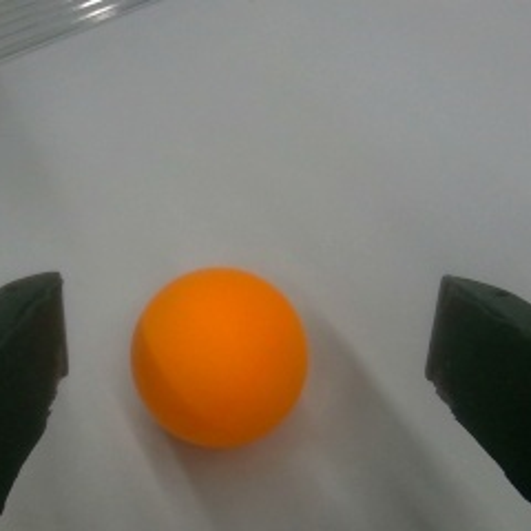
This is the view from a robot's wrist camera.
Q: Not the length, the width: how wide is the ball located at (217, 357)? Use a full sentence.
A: The ball located at (217, 357) is roughly 3.8 cm across.
